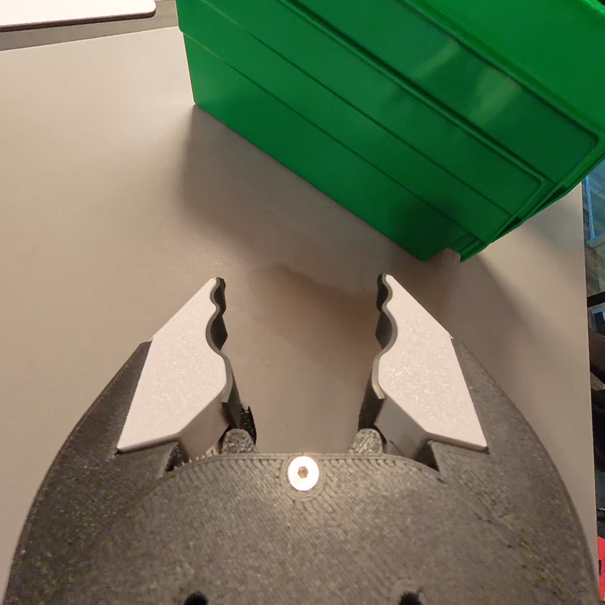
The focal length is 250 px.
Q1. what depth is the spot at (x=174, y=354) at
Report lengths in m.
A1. About 0.083 metres

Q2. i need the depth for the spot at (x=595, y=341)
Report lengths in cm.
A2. About 42.6 centimetres

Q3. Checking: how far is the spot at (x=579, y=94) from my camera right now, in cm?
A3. About 11.9 centimetres

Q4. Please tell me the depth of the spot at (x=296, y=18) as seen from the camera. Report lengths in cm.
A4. About 15.2 centimetres

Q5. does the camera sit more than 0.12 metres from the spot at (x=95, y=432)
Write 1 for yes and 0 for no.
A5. 0

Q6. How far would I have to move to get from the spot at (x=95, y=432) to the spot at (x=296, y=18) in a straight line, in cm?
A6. About 22.6 centimetres

